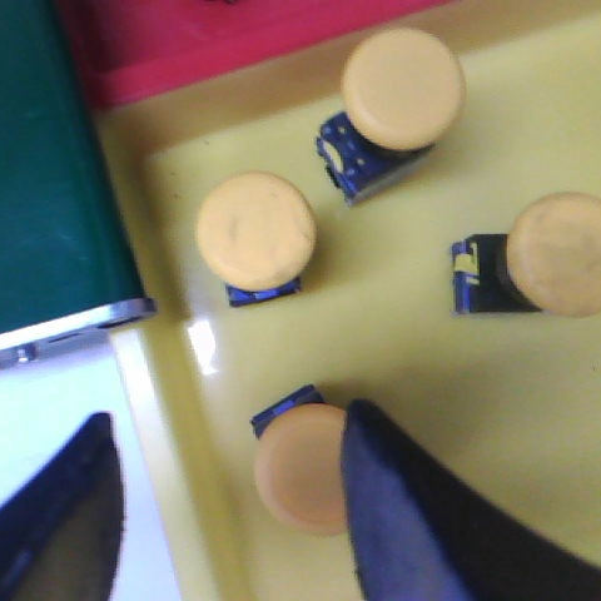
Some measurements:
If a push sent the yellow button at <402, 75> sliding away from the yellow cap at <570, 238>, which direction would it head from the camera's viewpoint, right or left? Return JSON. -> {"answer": "left"}
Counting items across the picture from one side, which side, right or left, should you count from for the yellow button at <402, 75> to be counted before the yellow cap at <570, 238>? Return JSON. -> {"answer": "left"}
